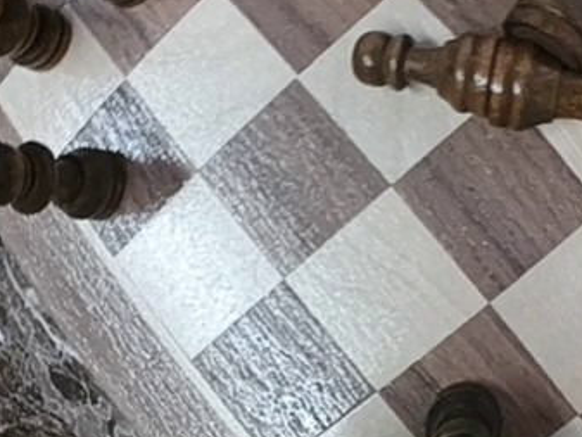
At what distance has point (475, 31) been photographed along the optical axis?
11.2 centimetres

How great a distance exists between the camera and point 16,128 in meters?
0.15

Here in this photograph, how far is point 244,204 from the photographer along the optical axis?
0.415ft

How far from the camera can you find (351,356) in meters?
0.12

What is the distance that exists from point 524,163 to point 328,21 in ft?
0.16

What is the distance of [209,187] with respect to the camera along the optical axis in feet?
0.42

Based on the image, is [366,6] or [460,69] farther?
[366,6]

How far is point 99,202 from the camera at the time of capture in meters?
0.13

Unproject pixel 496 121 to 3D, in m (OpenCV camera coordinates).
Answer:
(0.036, -0.018, 0.100)

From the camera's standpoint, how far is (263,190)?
125 mm

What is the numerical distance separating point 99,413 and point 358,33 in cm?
13.0

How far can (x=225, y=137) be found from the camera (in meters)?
0.13

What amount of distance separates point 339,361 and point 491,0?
0.267 feet

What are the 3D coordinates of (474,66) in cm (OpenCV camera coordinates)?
(3.1, -2.7, 9.7)

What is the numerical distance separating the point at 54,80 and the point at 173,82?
0.118 ft

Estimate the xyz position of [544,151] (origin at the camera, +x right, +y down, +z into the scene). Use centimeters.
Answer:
(4.9, -1.4, 10.8)

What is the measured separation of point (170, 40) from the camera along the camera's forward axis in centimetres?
13.2

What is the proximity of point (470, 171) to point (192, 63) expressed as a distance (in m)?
0.07

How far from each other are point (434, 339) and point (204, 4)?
0.293 ft

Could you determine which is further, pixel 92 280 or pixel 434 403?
pixel 92 280
